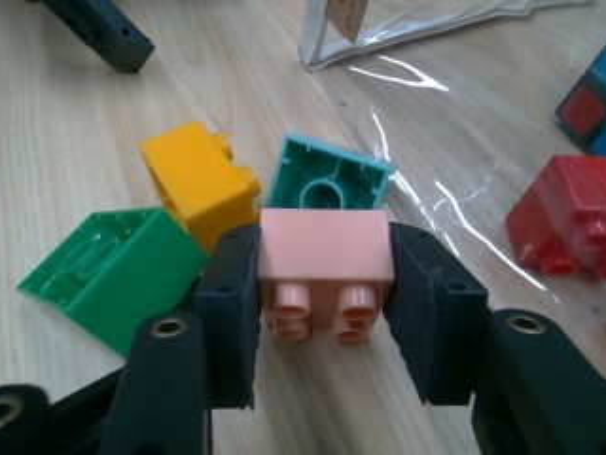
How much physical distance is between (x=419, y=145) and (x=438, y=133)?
10 millimetres

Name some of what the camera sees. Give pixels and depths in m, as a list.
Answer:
- teal brick (328, 179): 0.120 m
- red brick (599, 207): 0.106 m
- yellow brick (197, 175): 0.109 m
- green brick (116, 272): 0.090 m
- pink brick (322, 245): 0.085 m

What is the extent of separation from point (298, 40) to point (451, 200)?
11.0 cm

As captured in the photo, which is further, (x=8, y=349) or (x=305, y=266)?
(x=8, y=349)

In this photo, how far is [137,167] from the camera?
151 millimetres

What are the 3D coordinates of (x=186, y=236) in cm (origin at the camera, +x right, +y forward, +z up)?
(-2.9, 10.0, -0.2)

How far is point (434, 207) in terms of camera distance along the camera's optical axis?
14.3cm

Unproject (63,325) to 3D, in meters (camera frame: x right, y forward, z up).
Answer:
(-0.071, 0.118, -0.029)

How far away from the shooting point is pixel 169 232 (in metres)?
0.097

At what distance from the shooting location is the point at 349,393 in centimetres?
11.0

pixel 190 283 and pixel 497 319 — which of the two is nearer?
pixel 497 319

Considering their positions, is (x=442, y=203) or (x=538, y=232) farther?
(x=442, y=203)

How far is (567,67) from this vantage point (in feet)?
0.609

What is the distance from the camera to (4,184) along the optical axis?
14.6 cm

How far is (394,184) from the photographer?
0.486ft

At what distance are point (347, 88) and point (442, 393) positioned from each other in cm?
13.6

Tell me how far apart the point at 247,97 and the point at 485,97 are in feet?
0.328

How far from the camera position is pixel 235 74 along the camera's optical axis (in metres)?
0.182
